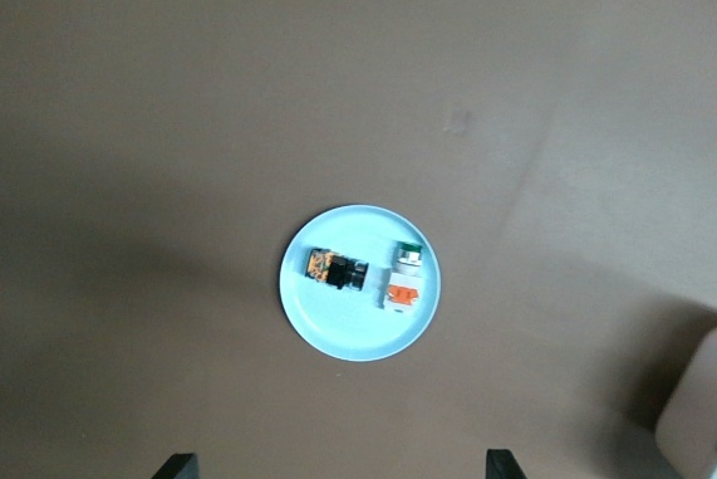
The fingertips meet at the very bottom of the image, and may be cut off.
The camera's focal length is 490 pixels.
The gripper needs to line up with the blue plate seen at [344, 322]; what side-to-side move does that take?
Best guess: 0.028 meters left.
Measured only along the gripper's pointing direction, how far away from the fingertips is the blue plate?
0.424 meters more.
